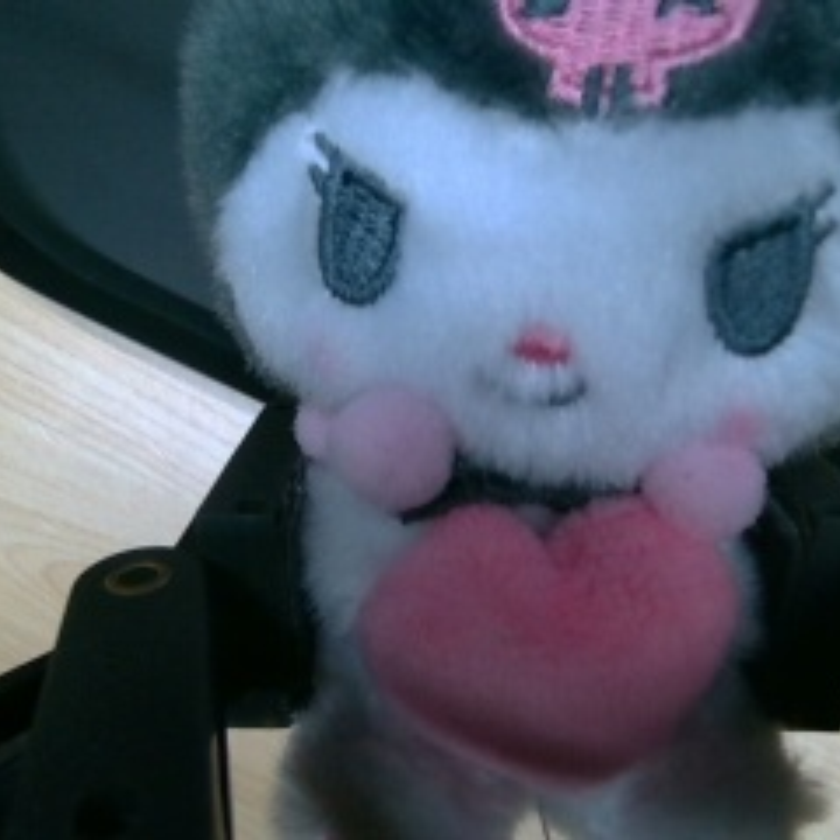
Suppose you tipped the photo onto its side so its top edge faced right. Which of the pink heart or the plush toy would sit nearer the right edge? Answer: the plush toy
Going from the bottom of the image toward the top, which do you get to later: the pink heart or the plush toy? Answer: the plush toy
